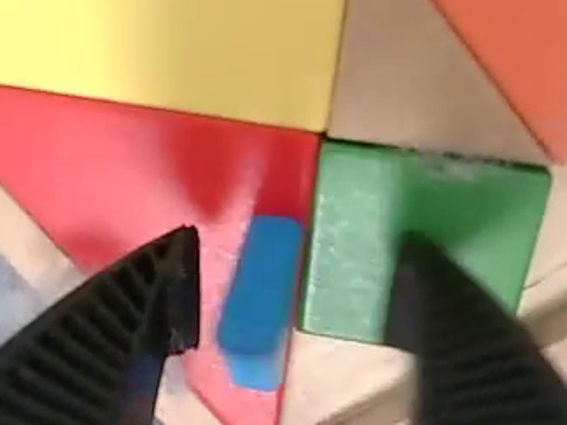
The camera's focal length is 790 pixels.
Estimate the distance between the camera and the red triangle near x=130, y=167. Give it in inches.
~5.1 in
Length of the straight line joining the red triangle near x=130, y=167 and the green square near x=356, y=250, in inches?
~1.5 in
what depth is the point at x=431, y=30 at
Give it in inches.
~4.5 in
quick q: the green square near x=356, y=250 under 10 in from the cam? Write 1 for yes and 0 for no.
1
Which of the point at x=499, y=366 or the point at x=422, y=149 is the shorter distance from the camera?
The point at x=499, y=366
Can you tell how far the point at x=111, y=77 is from the camera, in inches?
~4.8 in
